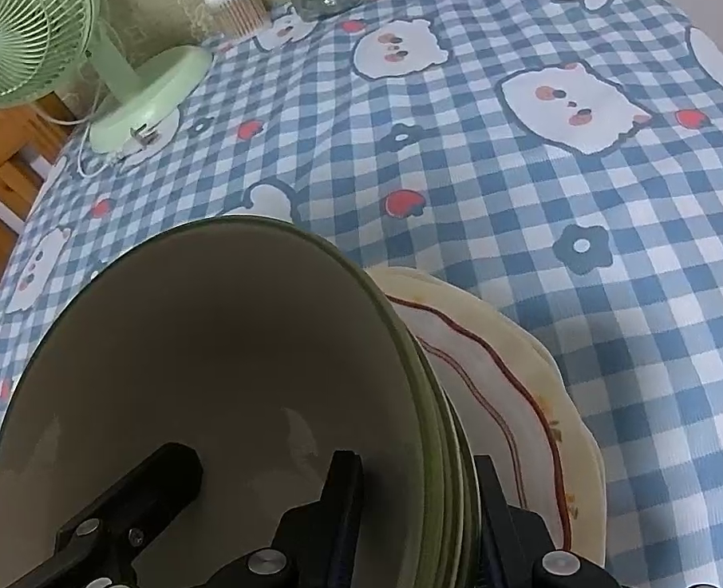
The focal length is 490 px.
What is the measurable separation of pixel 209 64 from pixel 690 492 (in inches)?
22.30

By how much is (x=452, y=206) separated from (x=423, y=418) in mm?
204

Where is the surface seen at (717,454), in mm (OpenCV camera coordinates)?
(141, 61, 150)

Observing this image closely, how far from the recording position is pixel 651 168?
232 millimetres

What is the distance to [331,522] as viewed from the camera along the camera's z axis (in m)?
0.09

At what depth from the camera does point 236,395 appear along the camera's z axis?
0.446 feet

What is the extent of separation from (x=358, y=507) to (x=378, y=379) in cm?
3.5

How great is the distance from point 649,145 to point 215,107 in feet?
1.20

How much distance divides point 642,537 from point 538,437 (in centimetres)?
7.2

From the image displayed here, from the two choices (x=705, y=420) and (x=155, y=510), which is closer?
(x=155, y=510)

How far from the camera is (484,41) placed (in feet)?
1.13

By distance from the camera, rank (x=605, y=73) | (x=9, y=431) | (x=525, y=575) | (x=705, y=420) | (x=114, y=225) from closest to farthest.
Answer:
(x=525, y=575) → (x=9, y=431) → (x=705, y=420) → (x=605, y=73) → (x=114, y=225)

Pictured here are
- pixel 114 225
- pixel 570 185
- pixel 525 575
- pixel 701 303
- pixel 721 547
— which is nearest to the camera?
pixel 525 575

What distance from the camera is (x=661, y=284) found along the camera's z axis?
0.647 feet

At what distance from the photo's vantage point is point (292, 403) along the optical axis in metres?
0.13

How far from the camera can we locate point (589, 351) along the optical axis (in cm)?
19.3

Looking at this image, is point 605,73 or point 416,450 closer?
point 416,450

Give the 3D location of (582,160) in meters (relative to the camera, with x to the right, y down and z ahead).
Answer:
(0.122, -0.078, 0.250)

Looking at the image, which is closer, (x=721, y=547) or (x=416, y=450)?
(x=416, y=450)

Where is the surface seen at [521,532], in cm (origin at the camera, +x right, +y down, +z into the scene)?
(2.9, 4.4, 8.0)

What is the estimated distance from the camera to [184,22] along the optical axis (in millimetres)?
531

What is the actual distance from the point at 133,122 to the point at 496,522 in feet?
1.70

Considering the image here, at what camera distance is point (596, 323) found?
0.20 metres
